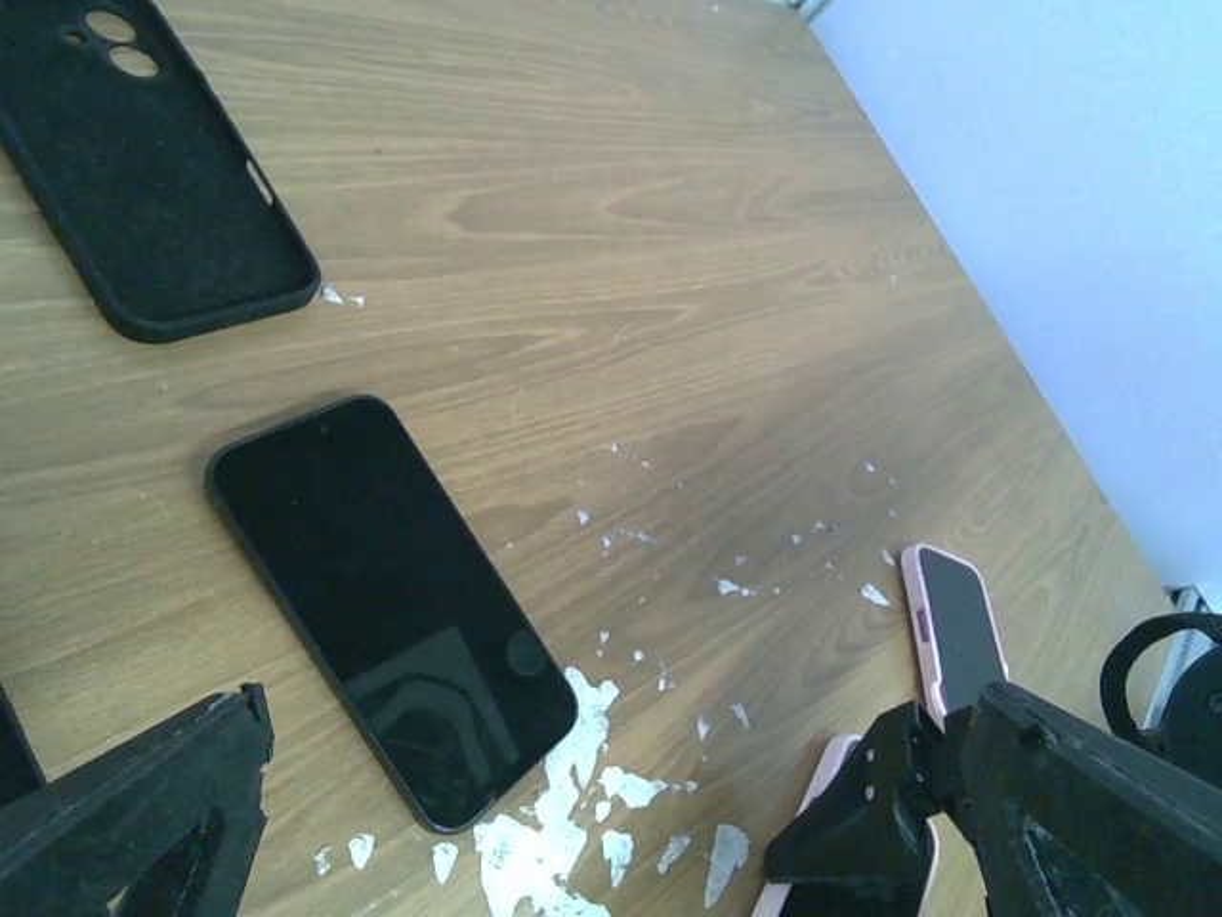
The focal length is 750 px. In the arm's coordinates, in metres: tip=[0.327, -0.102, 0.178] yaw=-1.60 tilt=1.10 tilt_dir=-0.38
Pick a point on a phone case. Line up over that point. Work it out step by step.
Phone case: at (184, 247)
Where the gripper would land: (289, 835)
Error right in the image ≈ -0.077 m
Error up in the image ≈ 0.184 m
Image right, in the arm's axes = (cos(yaw), sin(yaw)) = (cos(-1.60), sin(-1.60)) = (-0.029, -1.000)
Image up, in the arm's axes = (-sin(yaw), cos(yaw)) = (1.000, -0.029)
Move = error right × image right + error up × image up = -0.077 × (-0.029, -1.000) + 0.184 × (1.000, -0.029) = (0.186, 0.072) m
New position = tip + move = (0.327, -0.102) + (0.186, 0.072) = (0.513, -0.030) m
Distance to move = √(0.186² + 0.072²) = 0.199 m
Lined up before moving (within 0.02 m)? 0.199 ≥ 0.02, so no
